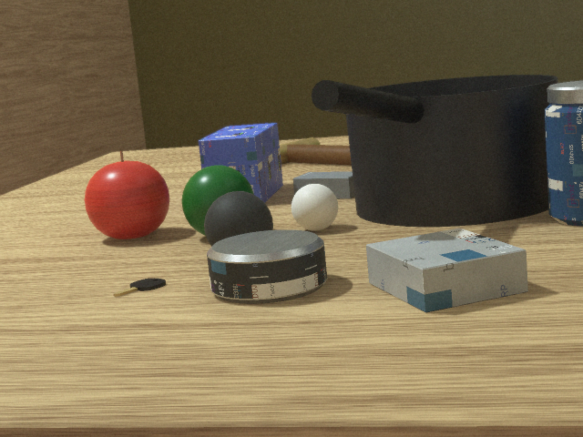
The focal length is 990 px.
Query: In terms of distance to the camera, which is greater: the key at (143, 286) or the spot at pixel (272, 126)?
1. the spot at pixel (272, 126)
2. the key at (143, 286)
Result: 1
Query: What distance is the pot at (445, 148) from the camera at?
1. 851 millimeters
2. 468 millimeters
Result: 1
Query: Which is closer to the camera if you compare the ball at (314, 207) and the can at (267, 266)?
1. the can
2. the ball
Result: 1
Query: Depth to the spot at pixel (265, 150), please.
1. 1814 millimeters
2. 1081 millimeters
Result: 2
